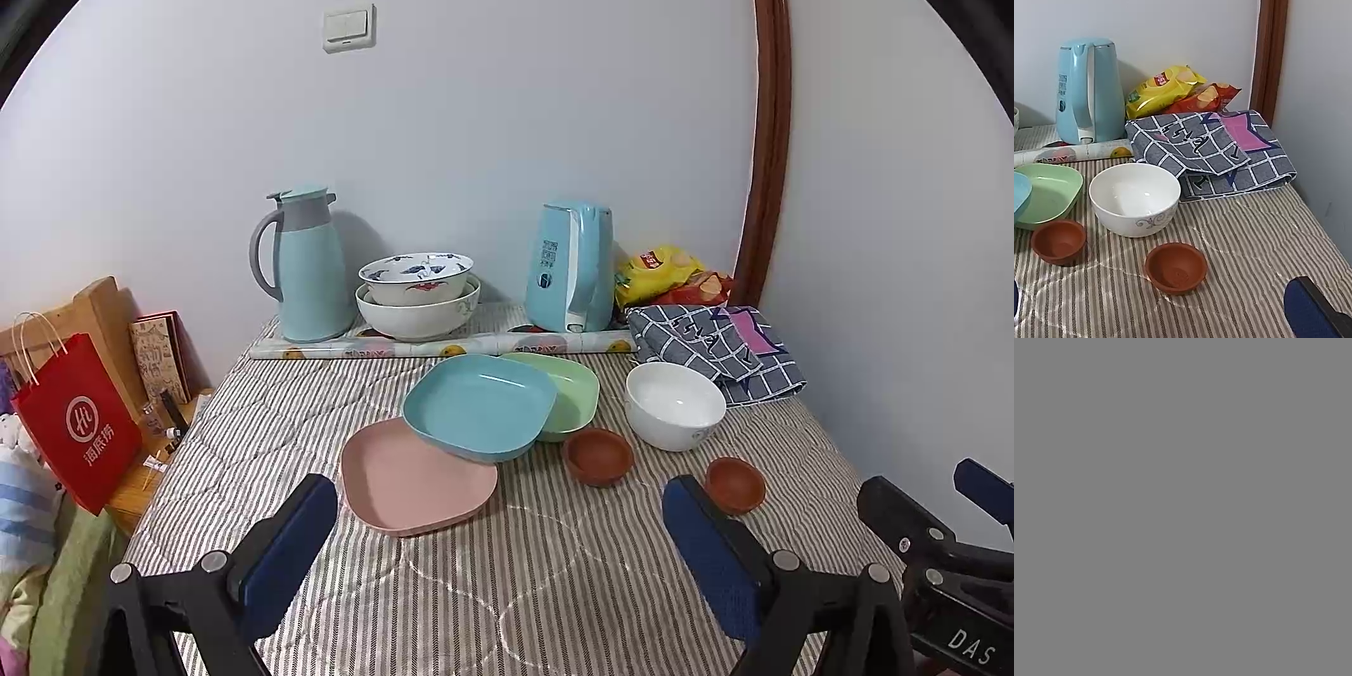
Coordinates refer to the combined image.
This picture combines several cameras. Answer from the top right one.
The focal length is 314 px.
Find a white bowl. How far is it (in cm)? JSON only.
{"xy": [1135, 198], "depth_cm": 46.6}
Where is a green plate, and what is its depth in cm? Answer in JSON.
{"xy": [1054, 192], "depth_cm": 50.4}
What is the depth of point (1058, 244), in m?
0.40
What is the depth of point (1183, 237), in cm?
43.1
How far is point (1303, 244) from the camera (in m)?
0.42
